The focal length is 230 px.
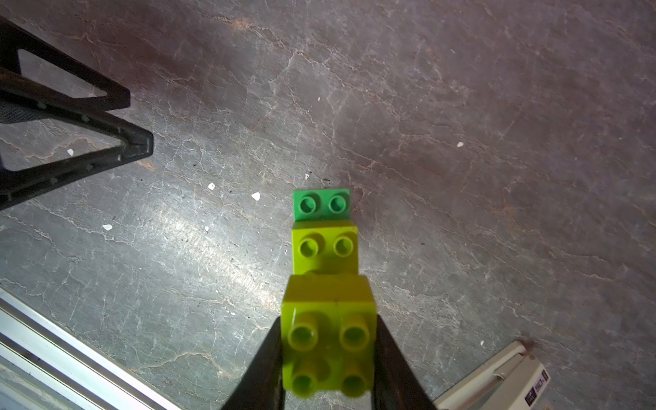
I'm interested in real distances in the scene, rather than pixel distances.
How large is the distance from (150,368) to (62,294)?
4.68 inches

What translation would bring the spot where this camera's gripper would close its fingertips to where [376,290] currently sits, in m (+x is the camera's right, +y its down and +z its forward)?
(0.061, 0.050, 0.181)

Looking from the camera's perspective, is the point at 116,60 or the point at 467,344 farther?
the point at 467,344

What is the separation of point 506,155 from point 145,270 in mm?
433

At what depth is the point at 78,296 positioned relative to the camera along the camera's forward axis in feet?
0.82

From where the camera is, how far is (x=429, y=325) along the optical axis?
0.28 metres

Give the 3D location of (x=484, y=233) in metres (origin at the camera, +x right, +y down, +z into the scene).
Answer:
(0.195, 0.038, 0.281)

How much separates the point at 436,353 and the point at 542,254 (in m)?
0.18

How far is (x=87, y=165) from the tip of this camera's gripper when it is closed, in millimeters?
154

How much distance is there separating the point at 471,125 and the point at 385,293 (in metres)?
0.21

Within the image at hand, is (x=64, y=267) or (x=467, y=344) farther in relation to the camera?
(x=467, y=344)

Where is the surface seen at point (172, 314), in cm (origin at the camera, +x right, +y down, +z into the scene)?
(-17.1, 12.0, 25.8)

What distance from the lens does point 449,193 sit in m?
0.27

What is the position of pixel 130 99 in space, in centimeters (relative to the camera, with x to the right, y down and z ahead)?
(-17.3, -8.3, 20.4)

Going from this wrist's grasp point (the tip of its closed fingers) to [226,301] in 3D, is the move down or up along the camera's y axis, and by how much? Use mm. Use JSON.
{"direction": "down", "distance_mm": 56}

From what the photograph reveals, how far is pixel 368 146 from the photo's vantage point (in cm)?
26.2

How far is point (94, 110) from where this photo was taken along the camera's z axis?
0.12 metres

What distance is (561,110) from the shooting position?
277 mm

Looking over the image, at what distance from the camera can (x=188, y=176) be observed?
0.25 meters

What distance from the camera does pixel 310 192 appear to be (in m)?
0.12

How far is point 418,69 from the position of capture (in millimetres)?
260

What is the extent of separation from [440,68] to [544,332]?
339 mm

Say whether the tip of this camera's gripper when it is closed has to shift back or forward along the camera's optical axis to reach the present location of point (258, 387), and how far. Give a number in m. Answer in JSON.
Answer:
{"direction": "back", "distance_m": 0.033}

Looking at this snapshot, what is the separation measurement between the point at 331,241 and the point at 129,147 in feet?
0.44

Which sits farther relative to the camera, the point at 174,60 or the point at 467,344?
the point at 467,344
